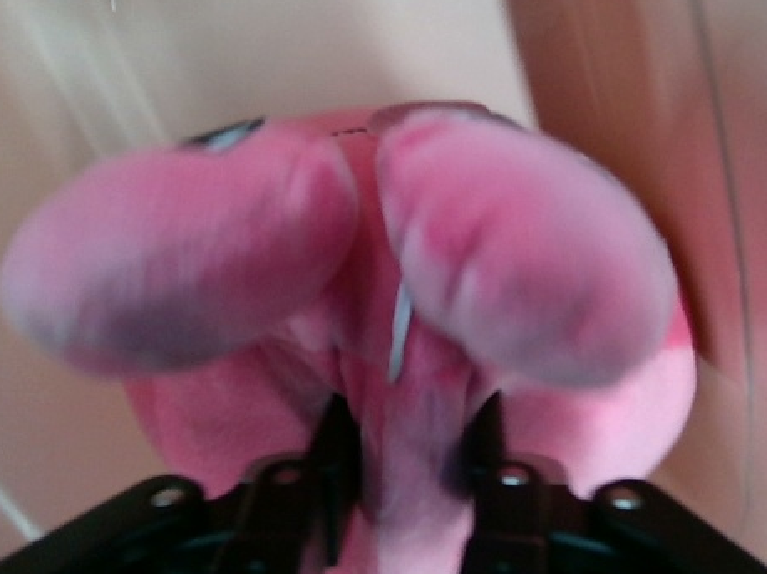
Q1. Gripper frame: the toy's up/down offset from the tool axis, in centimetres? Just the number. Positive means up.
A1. 4.9

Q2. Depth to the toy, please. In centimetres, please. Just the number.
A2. 13.6

